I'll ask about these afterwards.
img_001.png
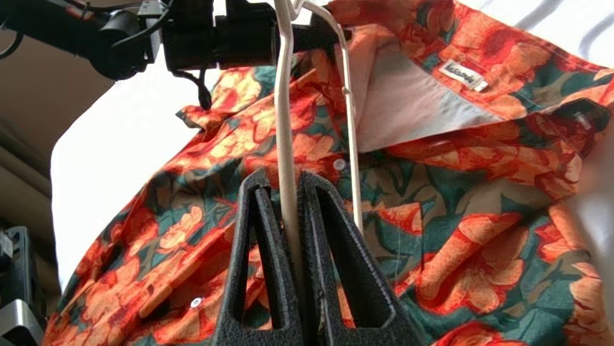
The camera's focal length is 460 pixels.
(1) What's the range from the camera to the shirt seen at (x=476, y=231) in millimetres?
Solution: 334 mm.
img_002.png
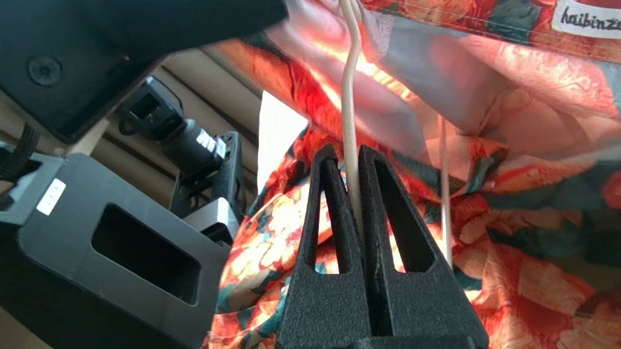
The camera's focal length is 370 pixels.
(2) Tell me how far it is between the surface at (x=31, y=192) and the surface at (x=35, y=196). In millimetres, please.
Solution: 6 mm.
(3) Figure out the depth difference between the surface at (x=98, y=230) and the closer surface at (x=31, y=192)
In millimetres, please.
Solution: 63 mm.
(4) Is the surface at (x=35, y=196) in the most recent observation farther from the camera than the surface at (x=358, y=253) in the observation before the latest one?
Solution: Yes.
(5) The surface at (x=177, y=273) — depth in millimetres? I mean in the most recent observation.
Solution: 461 mm.
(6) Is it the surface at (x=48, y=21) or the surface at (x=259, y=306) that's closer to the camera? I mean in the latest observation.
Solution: The surface at (x=48, y=21).
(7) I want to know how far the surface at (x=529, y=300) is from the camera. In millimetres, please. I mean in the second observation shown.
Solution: 211 mm.
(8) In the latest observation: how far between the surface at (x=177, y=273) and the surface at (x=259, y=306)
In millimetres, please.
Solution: 135 mm.
